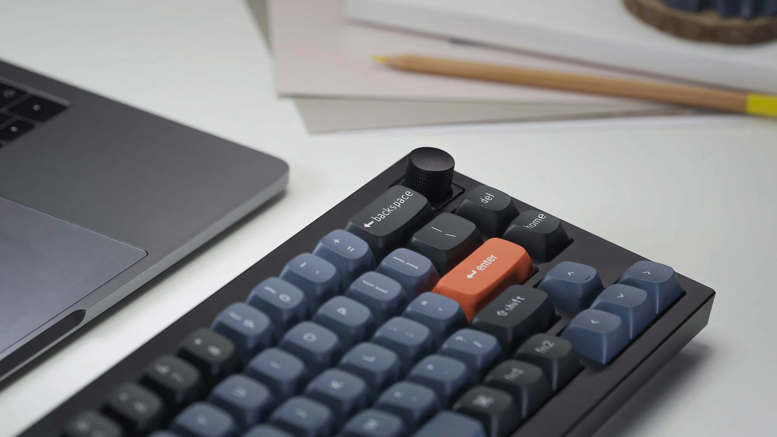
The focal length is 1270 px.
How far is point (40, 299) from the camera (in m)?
0.449
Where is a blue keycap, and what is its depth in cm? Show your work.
Pixel: (597, 335)
Endpoints: (564, 329), (628, 341)
Size in the image = √((628 - 564)² + (341 - 329)²) = 65 px
True size ≈ 2.1 cm
Distance = focal length × true size / size in the image = 1270 × 2.1 / 65 = 41.0 cm
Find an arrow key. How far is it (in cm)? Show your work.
Pixel: (628, 306)
Endpoints: (601, 292), (652, 320)
Size in the image = √((652 - 601)² + (320 - 292)²) = 58 px
True size ≈ 1.9 cm
Distance = focal length × true size / size in the image = 1270 × 1.9 / 58 = 41.6 cm
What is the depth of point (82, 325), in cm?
45.8
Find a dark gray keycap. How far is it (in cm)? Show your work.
Pixel: (391, 219)
Endpoints: (359, 237), (426, 199)
Size in the image = √((426 - 359)² + (237 - 199)²) = 77 px
True size ≈ 2.7 cm
Distance = focal length × true size / size in the image = 1270 × 2.7 / 77 = 44.5 cm
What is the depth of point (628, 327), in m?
0.422
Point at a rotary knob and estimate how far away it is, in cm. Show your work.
Pixel: (430, 172)
Endpoints: (420, 148), (440, 199)
Size in the image = √((440 - 420)² + (199 - 148)²) = 55 px
True size ≈ 2.1 cm
Distance = focal length × true size / size in the image = 1270 × 2.1 / 55 = 48.5 cm
